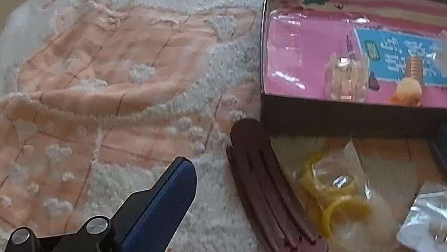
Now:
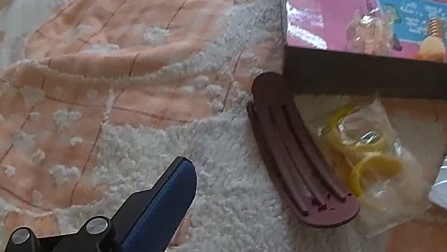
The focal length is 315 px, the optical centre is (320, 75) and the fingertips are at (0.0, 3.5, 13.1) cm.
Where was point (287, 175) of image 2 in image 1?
[262, 218]
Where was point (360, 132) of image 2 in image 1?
[331, 177]
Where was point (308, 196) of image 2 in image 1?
[281, 238]
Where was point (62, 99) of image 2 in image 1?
[53, 134]
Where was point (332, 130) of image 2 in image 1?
[306, 174]
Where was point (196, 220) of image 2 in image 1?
out of view
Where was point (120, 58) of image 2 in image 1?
[107, 97]
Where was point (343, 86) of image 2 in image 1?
[319, 129]
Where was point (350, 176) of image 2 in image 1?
[321, 219]
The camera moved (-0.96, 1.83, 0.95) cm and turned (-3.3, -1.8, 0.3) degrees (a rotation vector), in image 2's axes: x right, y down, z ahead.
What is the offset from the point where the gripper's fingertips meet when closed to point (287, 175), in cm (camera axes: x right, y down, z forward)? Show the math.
Match in image 1: (262, 218)
Lens distortion: too large to triangulate
Estimated depth ≈ 15.7 cm
Right of the camera ≈ -1.7 cm
Down from the camera ≈ 5.2 cm
Offset = (right, down, depth) - fingertips = (-1.7, 5.2, 15.7) - (0.0, 3.5, 13.1) = (-1.7, 1.7, 2.6) cm
Is that point where the fingertips would close? no
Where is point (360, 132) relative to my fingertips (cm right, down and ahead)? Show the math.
Match in image 1: (331, 177)
Lens distortion: too large to triangulate
Estimated depth ≈ 18.0 cm
Right of the camera = (x - centre x) * depth / focal length = (360 - 320) * 18.0 / 315 = 2.3 cm
Down from the camera = (y - centre y) * depth / focal length = (132 - 75) * 18.0 / 315 = 3.3 cm
Offset = (right, down, depth) - fingertips = (2.3, 3.3, 18.0) - (0.0, 3.5, 13.1) = (2.3, -0.2, 4.9) cm
Is that point where the fingertips would close? no
